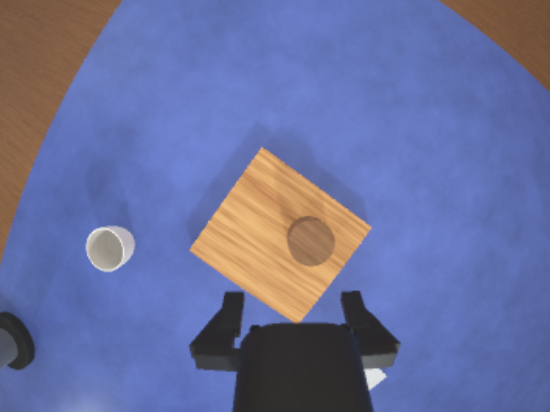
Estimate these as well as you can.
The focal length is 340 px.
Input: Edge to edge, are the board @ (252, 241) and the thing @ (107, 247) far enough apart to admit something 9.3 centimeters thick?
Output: No.
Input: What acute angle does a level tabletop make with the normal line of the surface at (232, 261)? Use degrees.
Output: 90 deg.
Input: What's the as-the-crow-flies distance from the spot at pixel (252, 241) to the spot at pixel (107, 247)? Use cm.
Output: 17.3 centimeters.
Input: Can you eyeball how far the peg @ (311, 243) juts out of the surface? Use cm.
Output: 3.6 centimeters.
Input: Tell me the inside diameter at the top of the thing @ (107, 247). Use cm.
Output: 4.4 centimeters.
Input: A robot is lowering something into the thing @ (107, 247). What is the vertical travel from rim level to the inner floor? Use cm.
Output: 3.9 centimeters.
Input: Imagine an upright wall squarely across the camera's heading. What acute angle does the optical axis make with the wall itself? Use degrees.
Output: 4 deg.
